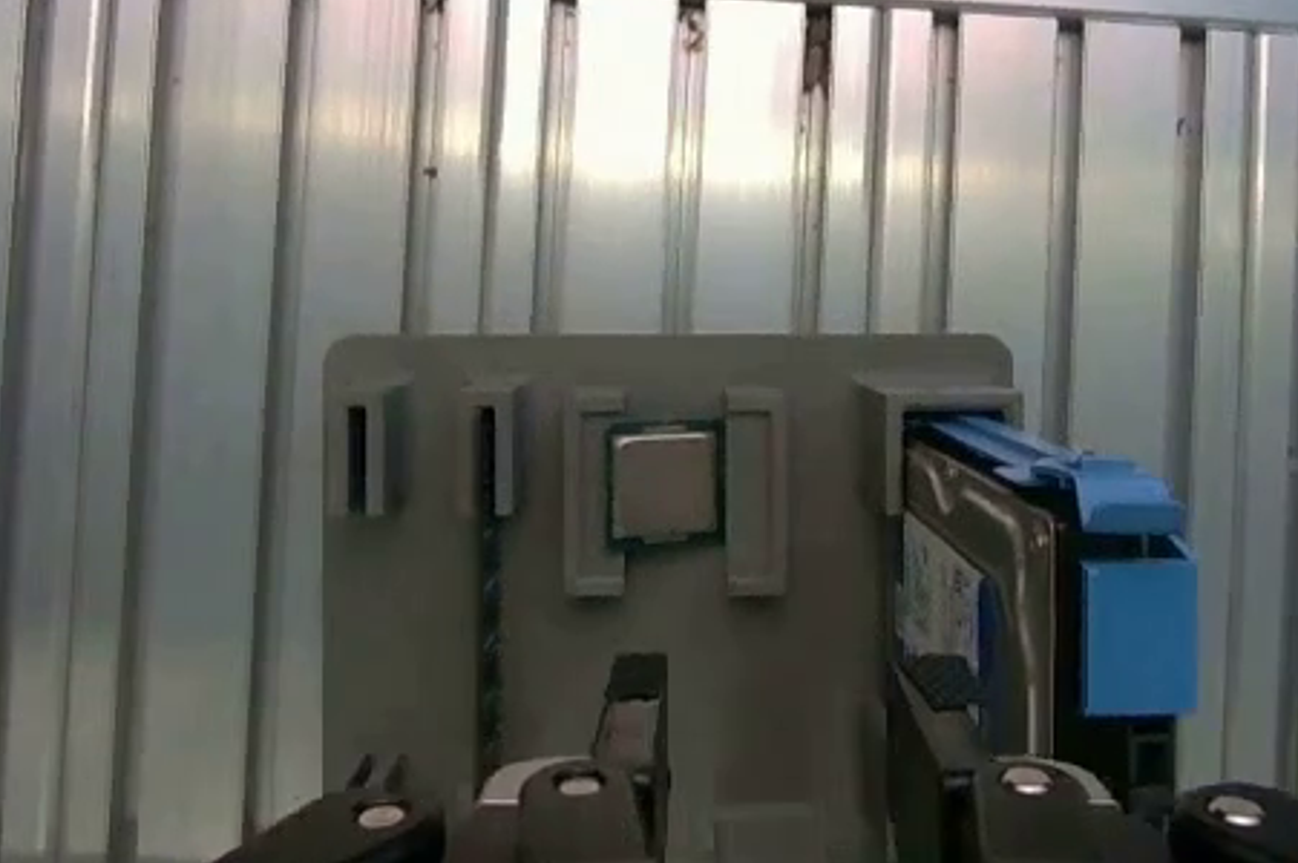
Query: Does the small square processor chip seen at (660, 484) sit sideways between the disk and the image's right edge?
Result: No.
Query: If you scanned the image starting at its right edge, which would you reach last, the disk or the small square processor chip seen at (660, 484)?
Result: The small square processor chip.
